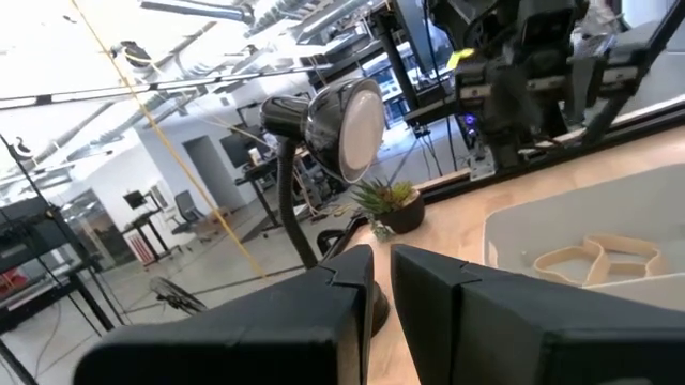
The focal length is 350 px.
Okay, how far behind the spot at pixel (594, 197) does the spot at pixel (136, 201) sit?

4.44 meters

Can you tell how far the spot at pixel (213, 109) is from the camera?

5.02 meters

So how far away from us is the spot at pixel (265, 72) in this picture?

5.03 meters

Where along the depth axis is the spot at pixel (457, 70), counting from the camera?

0.39 meters

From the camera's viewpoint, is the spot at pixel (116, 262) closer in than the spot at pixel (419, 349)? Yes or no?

No

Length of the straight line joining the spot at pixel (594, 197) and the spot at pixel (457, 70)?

0.20 meters

